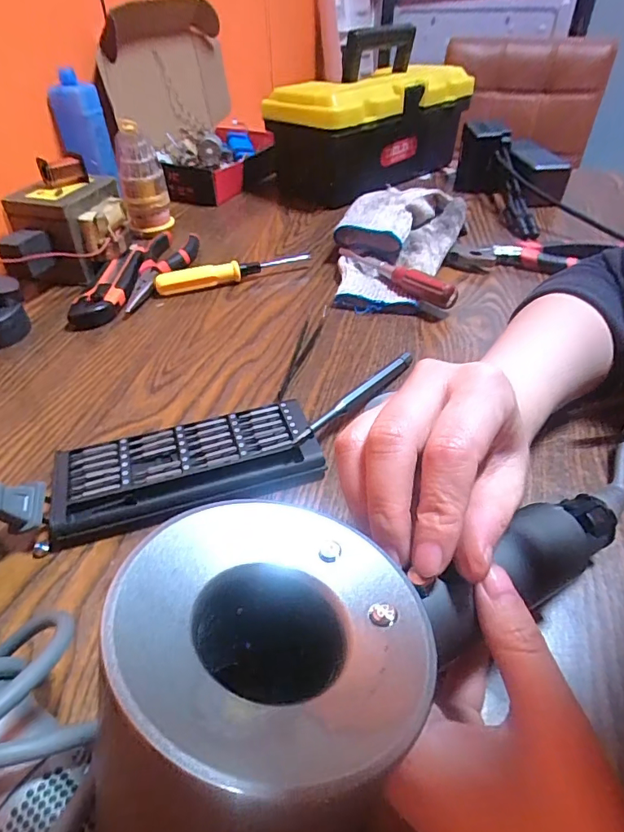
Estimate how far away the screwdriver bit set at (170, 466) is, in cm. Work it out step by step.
Edges: (50, 505), (316, 438)
Physical span ≈ 17.0 cm
Apparent span = sqrt((316 - 50)^2 + (505 - 438)^2) = 274 px
Focal length ≈ 470 px
Depth = focal length * physical span / apparent span = 470 * 17.0 / 274 = 29.2 cm
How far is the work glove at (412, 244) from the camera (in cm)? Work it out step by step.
Edges: (333, 233), (460, 233)
Physical span ≈ 13.1 cm
Apparent span = 460 - 333 = 127 px
Depth = focal length * physical span / apparent span = 470 * 13.1 / 127 = 48.5 cm
